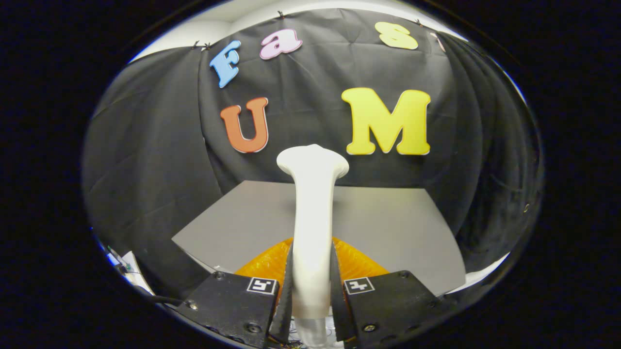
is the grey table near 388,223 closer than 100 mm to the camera no
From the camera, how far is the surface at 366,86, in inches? Around 18.6 in.
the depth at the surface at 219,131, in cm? Approximately 66.1 cm.
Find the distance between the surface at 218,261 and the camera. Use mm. Depth: 186 mm.
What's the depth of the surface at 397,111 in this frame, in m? Depth: 0.503 m.
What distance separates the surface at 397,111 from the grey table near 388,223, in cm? approx 50.3 cm
